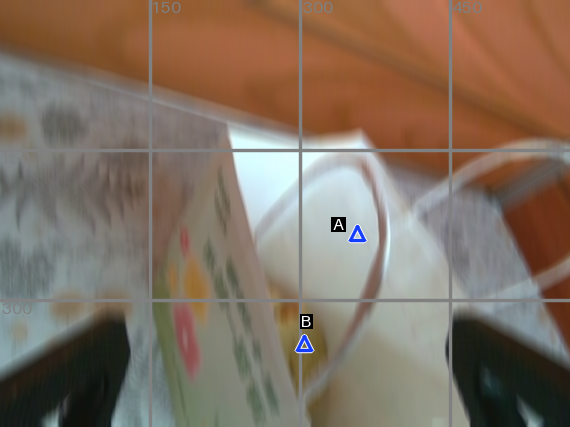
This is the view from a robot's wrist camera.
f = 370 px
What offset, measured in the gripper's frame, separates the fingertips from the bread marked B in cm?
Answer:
right 1.7 cm, then down 18.0 cm, then forward 16.4 cm
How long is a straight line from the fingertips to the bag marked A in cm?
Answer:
approximately 21.1 cm
